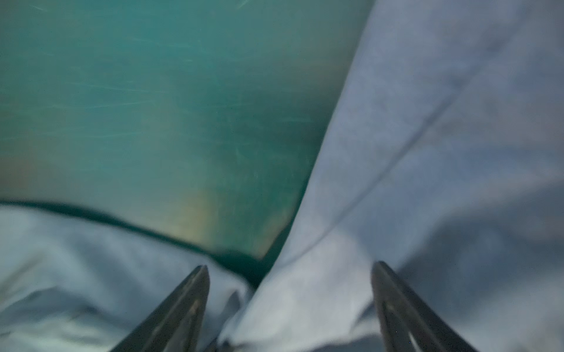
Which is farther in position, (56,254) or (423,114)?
(56,254)

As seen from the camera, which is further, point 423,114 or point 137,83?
point 137,83

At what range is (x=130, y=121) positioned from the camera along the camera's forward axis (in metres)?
0.15

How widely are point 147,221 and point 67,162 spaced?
9.0cm

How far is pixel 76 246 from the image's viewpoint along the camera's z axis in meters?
0.17

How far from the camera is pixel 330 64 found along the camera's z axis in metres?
0.12

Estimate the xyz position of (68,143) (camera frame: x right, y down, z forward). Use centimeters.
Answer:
(-18.2, -1.8, 16.8)

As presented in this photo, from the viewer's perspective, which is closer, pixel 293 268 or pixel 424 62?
pixel 424 62

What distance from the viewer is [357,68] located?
0.11 m

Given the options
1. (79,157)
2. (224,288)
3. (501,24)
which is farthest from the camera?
(79,157)

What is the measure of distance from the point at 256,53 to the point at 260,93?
2.3cm

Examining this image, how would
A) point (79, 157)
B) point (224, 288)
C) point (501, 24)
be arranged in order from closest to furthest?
point (501, 24)
point (224, 288)
point (79, 157)

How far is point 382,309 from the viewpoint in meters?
0.08

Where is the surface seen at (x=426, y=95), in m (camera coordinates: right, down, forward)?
(0.077, -0.036, 0.106)

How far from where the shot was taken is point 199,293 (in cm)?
8.2

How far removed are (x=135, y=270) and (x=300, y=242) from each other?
0.15 metres

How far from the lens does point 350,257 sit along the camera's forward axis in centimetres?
12.0

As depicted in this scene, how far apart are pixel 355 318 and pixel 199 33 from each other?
0.643 feet

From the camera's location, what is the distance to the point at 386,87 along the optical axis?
110 mm

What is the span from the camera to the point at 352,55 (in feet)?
0.37

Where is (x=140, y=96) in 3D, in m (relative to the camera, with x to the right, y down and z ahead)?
(-0.105, -0.049, 0.146)

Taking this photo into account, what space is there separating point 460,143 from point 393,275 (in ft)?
0.25

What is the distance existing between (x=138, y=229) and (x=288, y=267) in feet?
0.42
